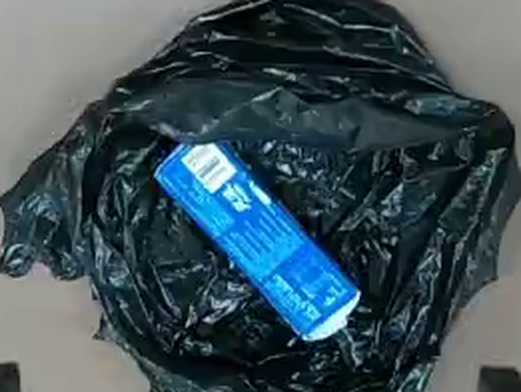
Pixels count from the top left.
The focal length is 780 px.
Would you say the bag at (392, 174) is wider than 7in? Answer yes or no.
Yes.

